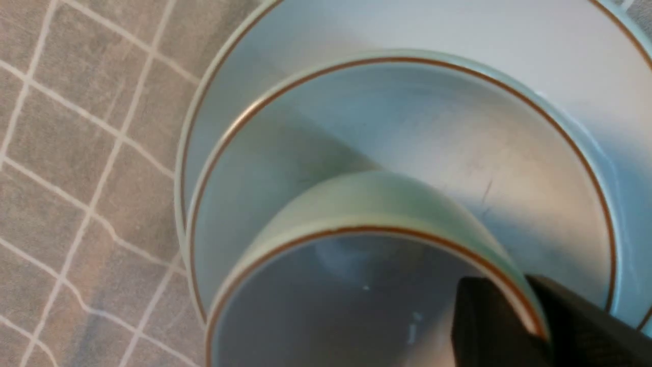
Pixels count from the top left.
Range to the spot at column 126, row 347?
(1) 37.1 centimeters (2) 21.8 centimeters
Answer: 2
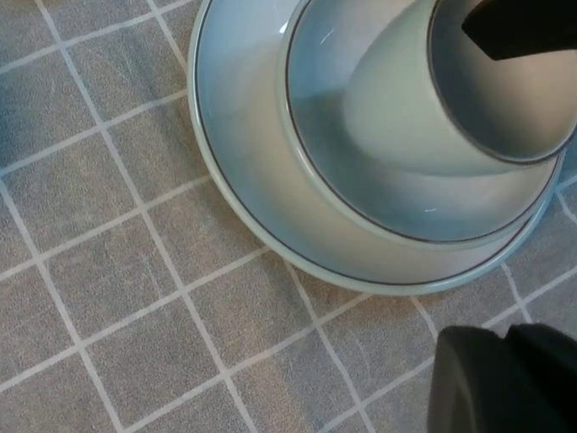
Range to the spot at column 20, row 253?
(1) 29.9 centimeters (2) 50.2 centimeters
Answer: 1
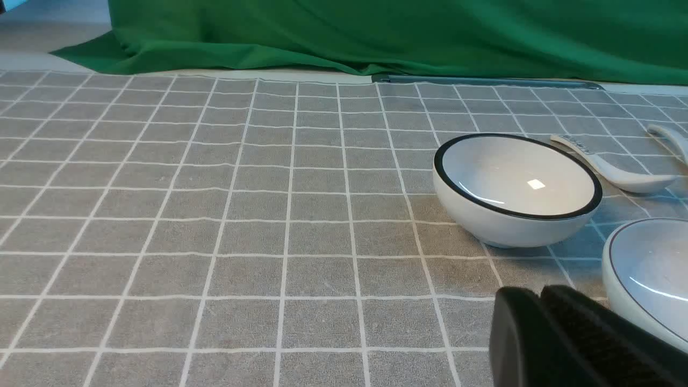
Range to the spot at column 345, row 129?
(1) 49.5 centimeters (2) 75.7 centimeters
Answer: 1
